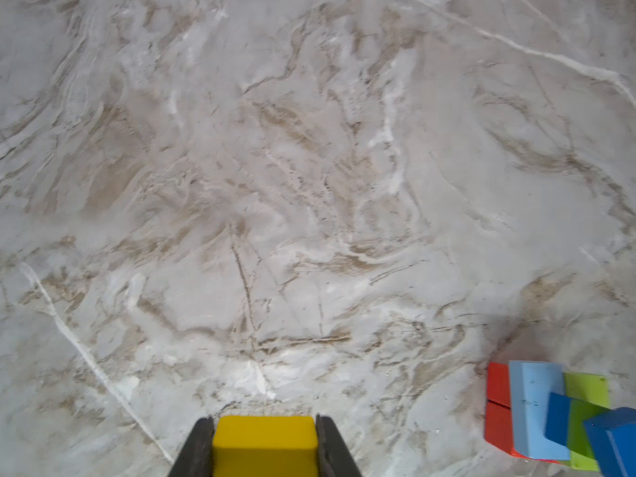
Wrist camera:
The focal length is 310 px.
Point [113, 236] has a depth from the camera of 249 millimetres.
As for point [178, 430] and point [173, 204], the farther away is point [173, 204].
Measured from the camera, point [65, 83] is 268 millimetres away.
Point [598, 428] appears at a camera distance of 203 millimetres.
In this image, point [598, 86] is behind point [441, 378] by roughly 90 millimetres.
